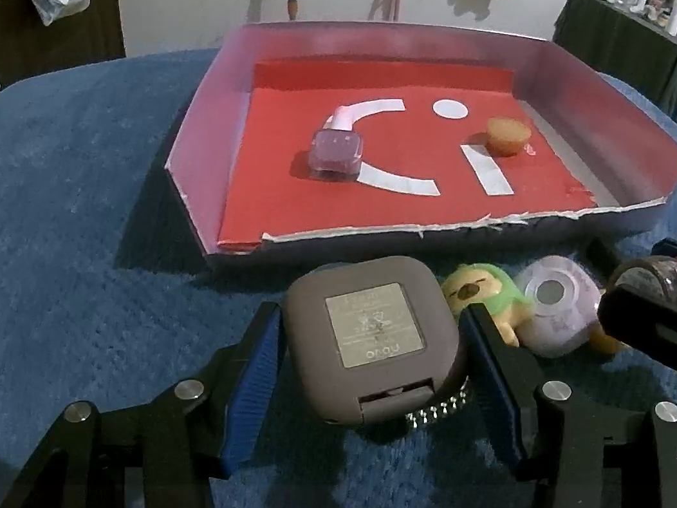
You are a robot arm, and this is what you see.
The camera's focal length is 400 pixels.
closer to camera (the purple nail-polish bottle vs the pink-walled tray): the pink-walled tray
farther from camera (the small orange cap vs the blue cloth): the small orange cap
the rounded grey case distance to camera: 10.4 cm
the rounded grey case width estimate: 4.7 cm
